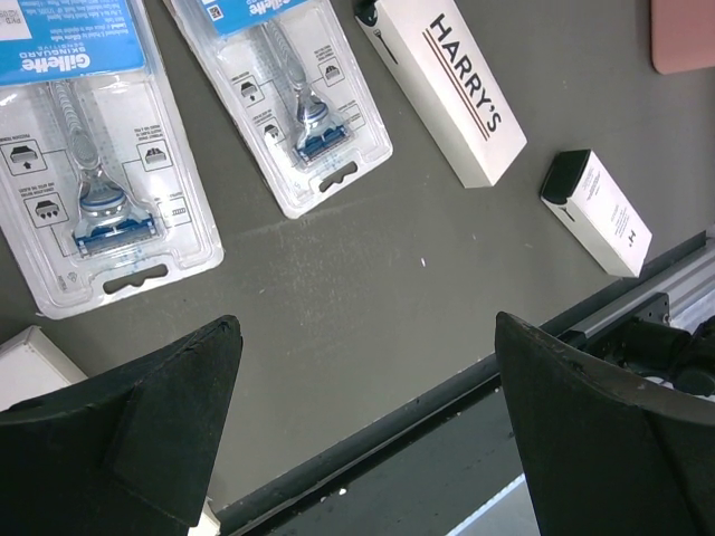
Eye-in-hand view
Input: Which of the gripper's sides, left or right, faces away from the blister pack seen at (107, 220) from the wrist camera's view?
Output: right
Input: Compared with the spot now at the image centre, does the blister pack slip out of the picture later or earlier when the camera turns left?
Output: later
